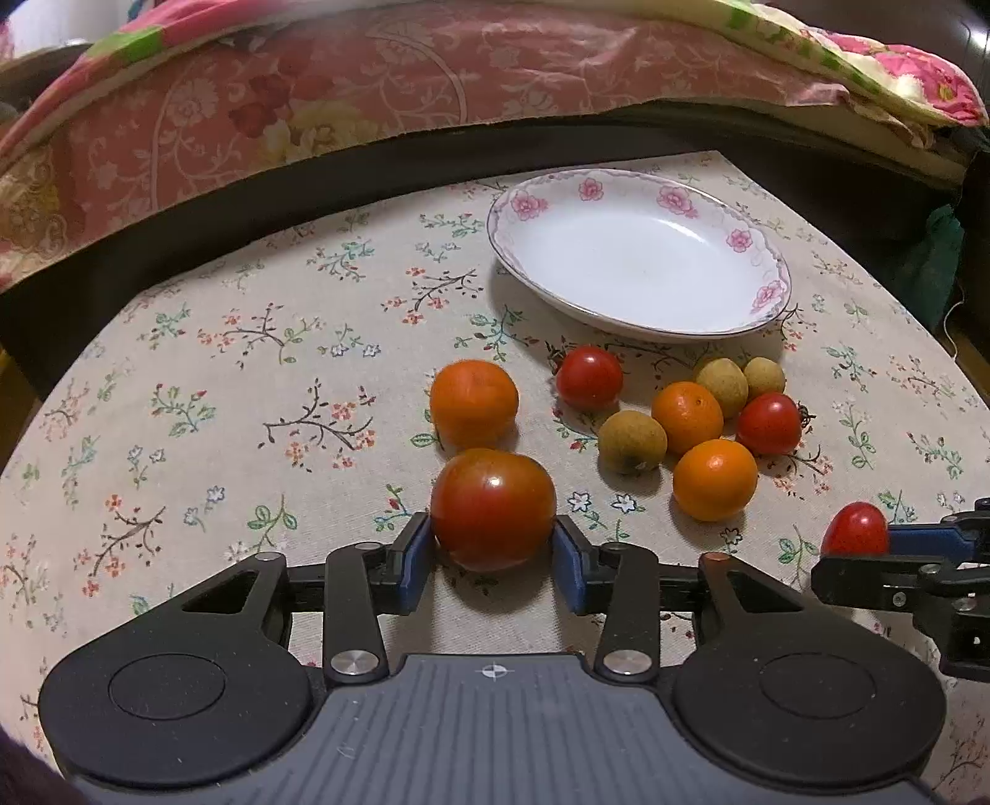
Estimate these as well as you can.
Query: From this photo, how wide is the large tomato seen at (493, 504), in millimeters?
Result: Roughly 39mm.
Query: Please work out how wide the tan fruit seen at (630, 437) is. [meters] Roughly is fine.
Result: Roughly 0.03m.
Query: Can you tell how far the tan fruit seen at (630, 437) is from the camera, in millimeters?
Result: Roughly 171mm.
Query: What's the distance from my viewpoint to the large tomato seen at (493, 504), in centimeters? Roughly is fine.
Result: Roughly 13cm.
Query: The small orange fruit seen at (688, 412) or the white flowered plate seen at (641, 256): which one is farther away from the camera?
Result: The white flowered plate.
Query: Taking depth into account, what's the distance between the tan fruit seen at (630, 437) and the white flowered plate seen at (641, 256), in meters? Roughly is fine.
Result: Roughly 0.15m.
